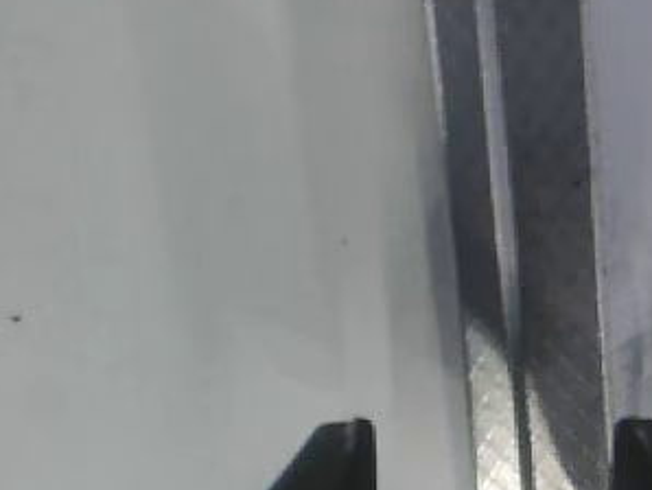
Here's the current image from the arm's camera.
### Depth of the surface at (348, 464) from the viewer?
0.105 meters

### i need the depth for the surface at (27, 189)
0.135 meters

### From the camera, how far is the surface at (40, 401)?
0.145 meters

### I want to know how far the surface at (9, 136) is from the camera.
0.133 meters

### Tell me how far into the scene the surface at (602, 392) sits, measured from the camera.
0.138 meters

